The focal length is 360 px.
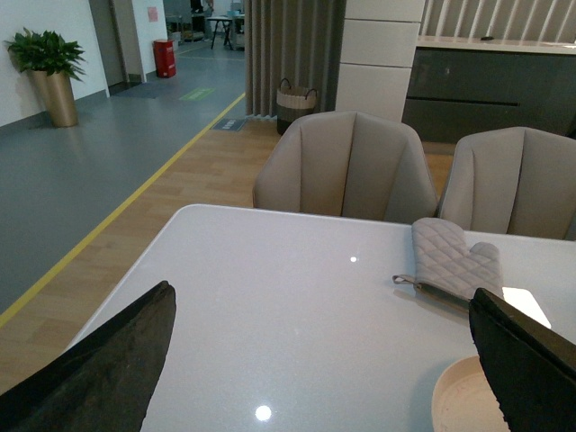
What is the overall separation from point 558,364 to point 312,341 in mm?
465

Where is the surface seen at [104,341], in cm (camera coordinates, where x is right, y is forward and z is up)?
(-3.7, 7.3, -2.5)

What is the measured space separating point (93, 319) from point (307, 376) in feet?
1.094

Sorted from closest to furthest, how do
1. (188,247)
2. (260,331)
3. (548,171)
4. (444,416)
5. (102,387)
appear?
(102,387) → (444,416) → (260,331) → (188,247) → (548,171)

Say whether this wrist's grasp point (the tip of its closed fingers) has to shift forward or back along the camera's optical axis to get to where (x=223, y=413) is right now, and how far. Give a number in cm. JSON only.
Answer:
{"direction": "forward", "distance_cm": 31.6}

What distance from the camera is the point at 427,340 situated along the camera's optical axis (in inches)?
20.39

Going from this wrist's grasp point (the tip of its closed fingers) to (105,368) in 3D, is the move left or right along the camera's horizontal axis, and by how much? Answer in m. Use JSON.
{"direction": "left", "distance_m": 0.044}

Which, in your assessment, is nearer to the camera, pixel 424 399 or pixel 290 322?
pixel 424 399

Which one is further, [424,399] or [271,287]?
[271,287]

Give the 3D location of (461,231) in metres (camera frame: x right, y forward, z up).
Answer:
(0.348, 0.717, -0.022)

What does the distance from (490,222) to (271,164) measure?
0.553 m

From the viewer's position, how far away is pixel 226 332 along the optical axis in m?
0.524

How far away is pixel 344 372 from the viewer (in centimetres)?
46.9

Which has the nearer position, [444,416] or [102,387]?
[102,387]

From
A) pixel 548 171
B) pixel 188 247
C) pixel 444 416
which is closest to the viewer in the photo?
pixel 444 416

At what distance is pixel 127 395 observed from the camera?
76 mm

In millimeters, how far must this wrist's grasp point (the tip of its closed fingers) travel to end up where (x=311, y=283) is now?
530

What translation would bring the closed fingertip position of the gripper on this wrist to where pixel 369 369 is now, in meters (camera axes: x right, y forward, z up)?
(0.100, 0.372, -0.175)

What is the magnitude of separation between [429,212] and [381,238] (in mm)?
164

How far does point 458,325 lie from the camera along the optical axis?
21.39 inches

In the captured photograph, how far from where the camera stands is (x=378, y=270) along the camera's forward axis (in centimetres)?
65.9

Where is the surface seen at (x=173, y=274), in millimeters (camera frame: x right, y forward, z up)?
(-203, 638, -94)

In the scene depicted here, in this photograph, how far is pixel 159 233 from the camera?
2.468ft

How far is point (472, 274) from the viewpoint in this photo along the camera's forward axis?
0.599 metres

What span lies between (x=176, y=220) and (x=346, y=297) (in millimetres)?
423

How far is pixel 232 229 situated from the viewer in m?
0.778

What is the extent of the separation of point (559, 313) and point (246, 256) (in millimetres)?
536
